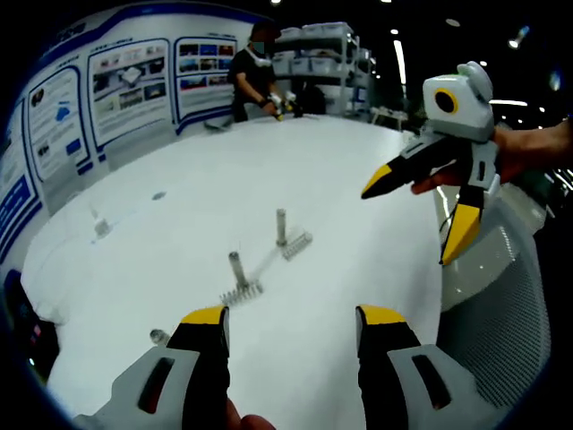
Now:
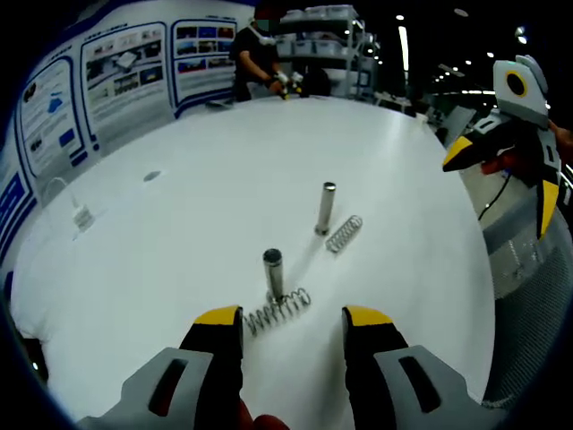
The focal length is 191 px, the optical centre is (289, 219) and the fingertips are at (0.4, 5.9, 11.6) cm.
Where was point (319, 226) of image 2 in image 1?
[278, 239]
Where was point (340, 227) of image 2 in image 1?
[295, 240]
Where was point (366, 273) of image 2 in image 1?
[309, 275]
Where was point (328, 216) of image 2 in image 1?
[283, 233]
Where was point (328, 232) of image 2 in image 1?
[286, 244]
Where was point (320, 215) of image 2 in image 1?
[278, 232]
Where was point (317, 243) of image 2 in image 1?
[276, 252]
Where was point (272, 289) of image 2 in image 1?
[238, 281]
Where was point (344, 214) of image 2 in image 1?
[300, 230]
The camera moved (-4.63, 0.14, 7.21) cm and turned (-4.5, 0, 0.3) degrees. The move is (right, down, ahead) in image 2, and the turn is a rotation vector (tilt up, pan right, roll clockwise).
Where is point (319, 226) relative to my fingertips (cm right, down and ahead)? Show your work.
In image 1: (278, 239)
Lens distortion: small
Without the rotation = (278, 239) rotated by (4.5, 0, -0.3) degrees = (278, 224)
Parallax in x = 278 − 319 = -41 px
Pixels from centre = 278 − 289 = -11 px
Depth = (focal length × move right − pixels from centre × move ahead) / parallax = (191 × (-4.63) − (-11) × 7.21) / (-41) = (-884.33 − (-79.31)) / (-41) = -805.02 / (-41) = 19.6 cm
Right of the camera = (x − centre x) × depth / focal length = (319 − 289) × 19.6 / 191 = 3.1 cm
Down from the camera = (y − centre y) × depth / focal length = (226 − 219) × 19.6 / 191 = 0.7 cm
From the fingertips = (right, down, depth) − fingertips = (3.1, 0.7, 19.6) − (0.4, 5.9, 11.6) = (2.7, -5.2, 8.0) cm
Is that point where the fingertips would close? no
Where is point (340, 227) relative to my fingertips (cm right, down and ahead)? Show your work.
In image 1: (295, 240)
Lens distortion: small
Without the rotation = (295, 240) rotated by (4.5, 0, -0.3) degrees = (295, 225)
Parallax in x = 295 − 340 = -45 px
Pixels from centre = 295 − 289 = 6 px
Depth = (focal length × move right − pixels from centre × move ahead) / parallax = (191 × (-4.63) − 6 × 7.21) / (-45) = (-884.33 − 43.26) / (-45) = -927.59 / (-45) = 20.6 cm
Right of the camera ≈ 5.7 cm
Down from the camera ≈ 0.8 cm
From the fingertips = (right, down, depth) − fingertips = (5.7, 0.8, 20.6) − (0.4, 5.9, 11.6) = (5.3, -5.1, 9.0) cm
Is that point where the fingertips would close? no
